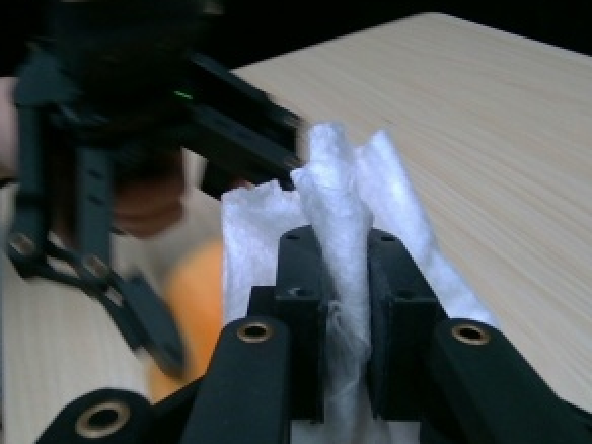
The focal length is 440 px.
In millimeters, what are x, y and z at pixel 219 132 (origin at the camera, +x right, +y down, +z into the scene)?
(-30, -35, 175)

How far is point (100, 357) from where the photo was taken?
0.25 meters

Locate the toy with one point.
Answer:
(197, 290)

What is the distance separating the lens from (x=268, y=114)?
0.19 m

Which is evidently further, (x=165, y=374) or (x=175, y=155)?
(x=175, y=155)

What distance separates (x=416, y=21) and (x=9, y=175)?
562 millimetres

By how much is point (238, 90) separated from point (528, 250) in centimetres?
20.5

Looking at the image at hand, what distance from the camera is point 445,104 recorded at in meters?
0.43

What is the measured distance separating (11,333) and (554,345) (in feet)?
1.02

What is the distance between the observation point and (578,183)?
32.2 centimetres

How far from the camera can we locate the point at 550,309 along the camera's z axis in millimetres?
241

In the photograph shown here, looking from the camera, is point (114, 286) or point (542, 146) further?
point (542, 146)

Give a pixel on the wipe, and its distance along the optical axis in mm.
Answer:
(347, 215), 96 mm

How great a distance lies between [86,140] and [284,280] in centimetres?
10.9

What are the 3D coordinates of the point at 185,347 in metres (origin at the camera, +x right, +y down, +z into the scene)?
(-0.033, 0.038, 0.132)

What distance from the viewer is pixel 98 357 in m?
0.25

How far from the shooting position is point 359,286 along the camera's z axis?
90 mm

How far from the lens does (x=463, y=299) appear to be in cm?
10.0

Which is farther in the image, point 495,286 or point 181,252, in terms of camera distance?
point 181,252
